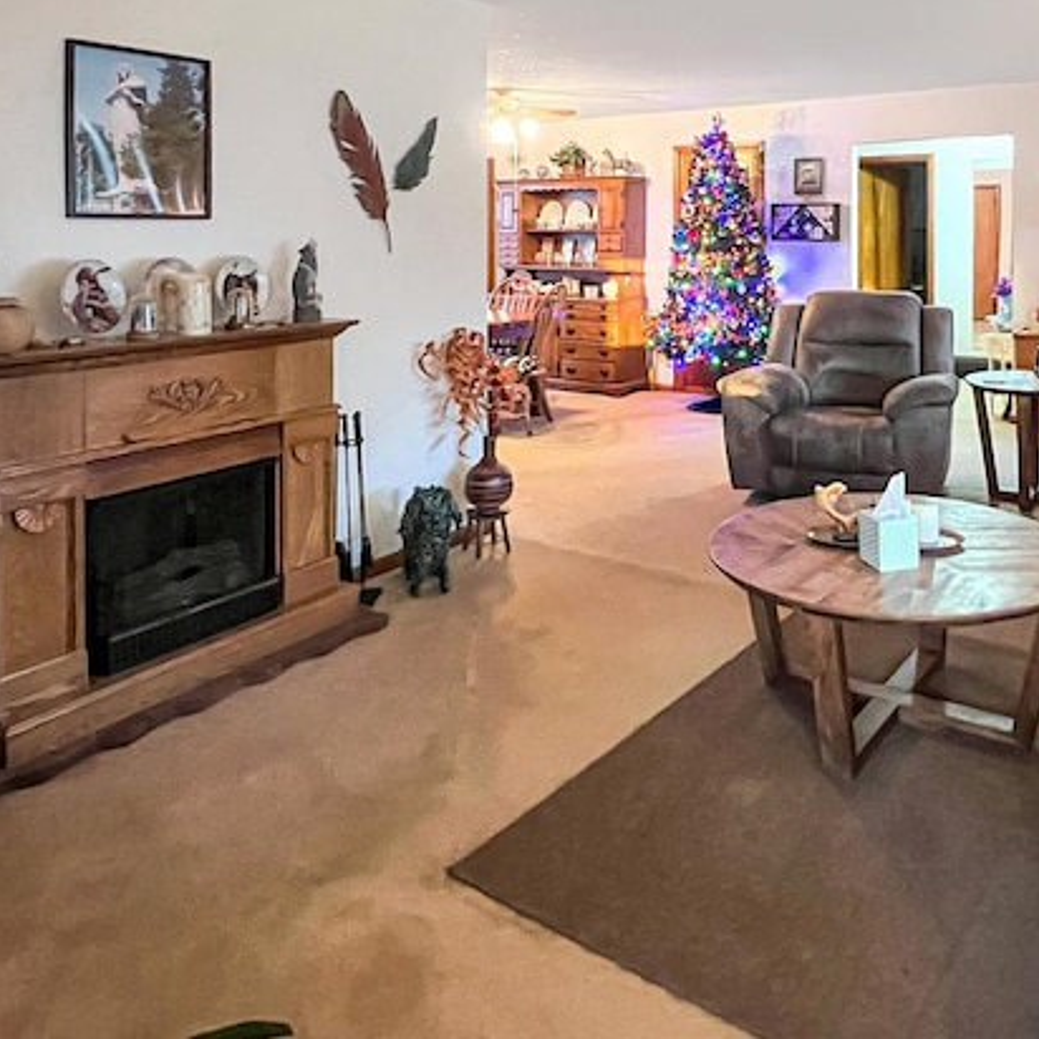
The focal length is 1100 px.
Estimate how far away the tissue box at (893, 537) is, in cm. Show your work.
Edges: (889, 513), (889, 573)
Real size: about 15.5 cm
Apparent size = 573 - 513 = 60 px
Distance from the camera = focal length * real size / apparent size = 1100 * 15.5 / 60 = 284.2 cm
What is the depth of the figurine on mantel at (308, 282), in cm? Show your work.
Edges: (307, 241), (311, 323)
Real size: about 28.6 cm
Apparent size = sqrt((311 - 307)^2 + (323 - 241)^2) = 82 px
Distance from the camera = focal length * real size / apparent size = 1100 * 28.6 / 82 = 383.7 cm
